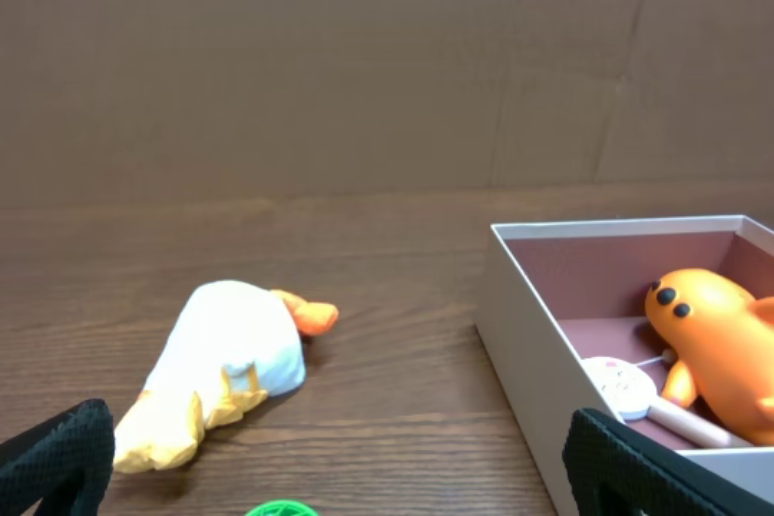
Distance from the claw tips to the orange dinosaur toy at [731, 334] is estimated at 30.3 cm.
